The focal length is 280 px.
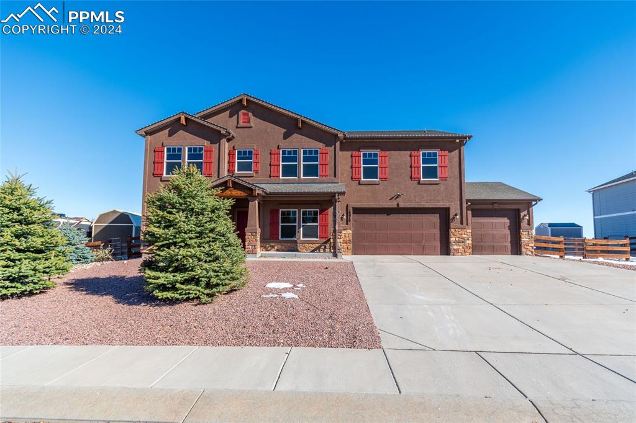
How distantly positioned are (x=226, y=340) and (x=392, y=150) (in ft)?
43.5

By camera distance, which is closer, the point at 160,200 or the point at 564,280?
the point at 160,200

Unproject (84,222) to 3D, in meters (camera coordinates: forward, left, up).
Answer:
(19.22, 15.91, -0.78)

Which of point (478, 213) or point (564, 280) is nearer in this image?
point (564, 280)

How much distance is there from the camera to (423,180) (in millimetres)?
14984

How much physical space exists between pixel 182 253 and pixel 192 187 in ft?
5.10

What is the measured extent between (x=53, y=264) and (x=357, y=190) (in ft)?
39.6

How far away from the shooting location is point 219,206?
6.68 meters

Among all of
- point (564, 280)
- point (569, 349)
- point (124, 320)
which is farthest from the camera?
point (564, 280)

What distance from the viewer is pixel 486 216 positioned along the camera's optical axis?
15.2 meters

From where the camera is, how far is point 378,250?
48.3ft

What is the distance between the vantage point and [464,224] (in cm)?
1465

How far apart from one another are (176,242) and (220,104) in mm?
11450

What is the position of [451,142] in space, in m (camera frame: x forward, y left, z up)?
(14.98, -7.10, 3.64)

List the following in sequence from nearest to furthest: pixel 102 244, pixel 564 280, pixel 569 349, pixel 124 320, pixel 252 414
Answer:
pixel 252 414 → pixel 569 349 → pixel 124 320 → pixel 564 280 → pixel 102 244

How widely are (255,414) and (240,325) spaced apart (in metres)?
2.31

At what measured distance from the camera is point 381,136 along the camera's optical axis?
585 inches

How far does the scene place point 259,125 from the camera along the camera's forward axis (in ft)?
50.3

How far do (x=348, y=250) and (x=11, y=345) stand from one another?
39.5 feet

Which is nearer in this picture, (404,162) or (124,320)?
(124,320)

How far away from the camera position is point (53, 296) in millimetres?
6777

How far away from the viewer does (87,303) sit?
6180mm

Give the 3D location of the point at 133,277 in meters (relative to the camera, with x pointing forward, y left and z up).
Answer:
(8.70, 5.69, -2.04)
